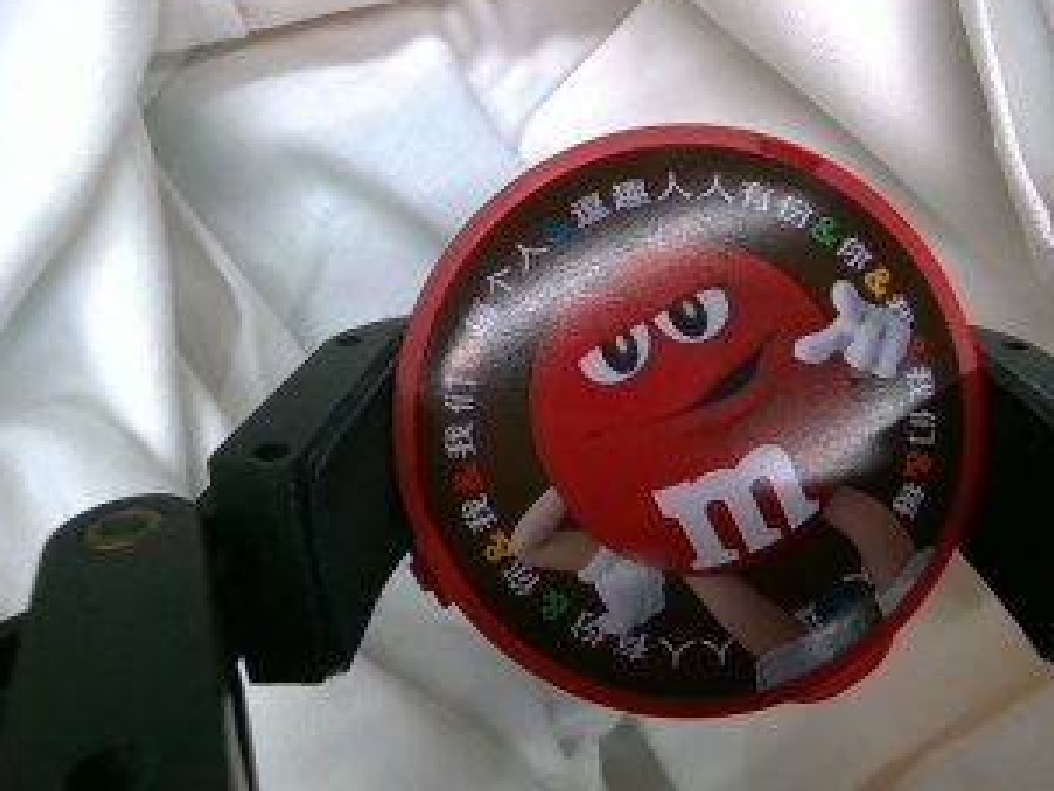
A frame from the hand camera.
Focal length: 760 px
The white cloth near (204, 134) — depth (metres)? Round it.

I'd say 0.18 m.

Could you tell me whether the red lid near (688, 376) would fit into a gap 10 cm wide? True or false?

true

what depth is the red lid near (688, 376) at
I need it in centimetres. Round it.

The depth is 8 cm.

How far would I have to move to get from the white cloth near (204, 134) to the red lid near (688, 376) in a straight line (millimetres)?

Roughly 155 mm.

